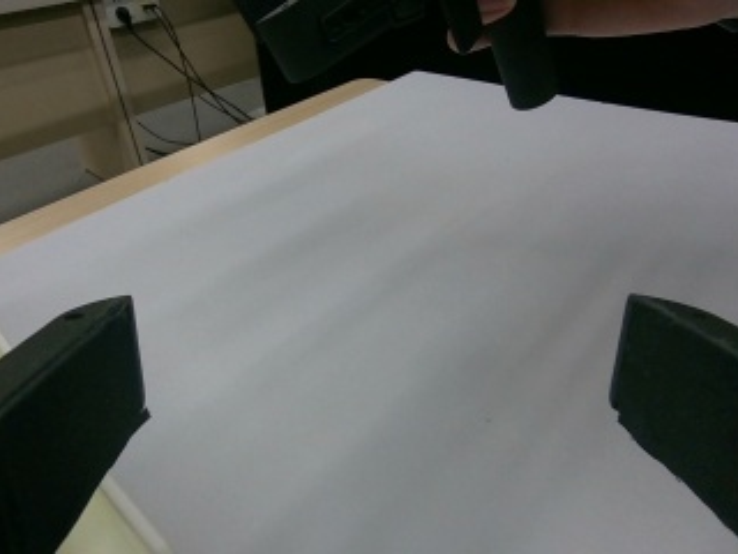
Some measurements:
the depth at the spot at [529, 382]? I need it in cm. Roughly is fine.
around 27 cm
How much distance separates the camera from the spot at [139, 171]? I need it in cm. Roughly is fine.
around 52 cm
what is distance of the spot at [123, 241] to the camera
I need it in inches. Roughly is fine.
around 15 in
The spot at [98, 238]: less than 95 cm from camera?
yes
